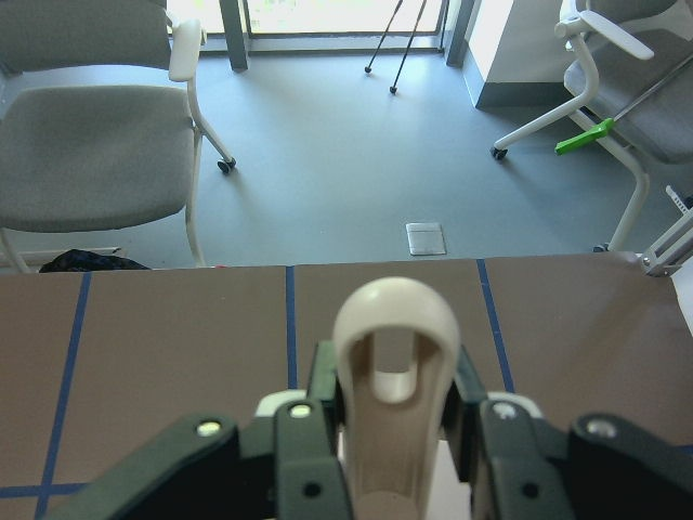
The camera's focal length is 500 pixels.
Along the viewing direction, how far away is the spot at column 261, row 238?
About 1557 mm.

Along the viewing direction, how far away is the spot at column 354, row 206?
About 1651 mm.

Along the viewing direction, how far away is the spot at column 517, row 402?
About 112 mm.

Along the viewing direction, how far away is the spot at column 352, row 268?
About 640 mm.

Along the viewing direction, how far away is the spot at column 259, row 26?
About 2091 mm.

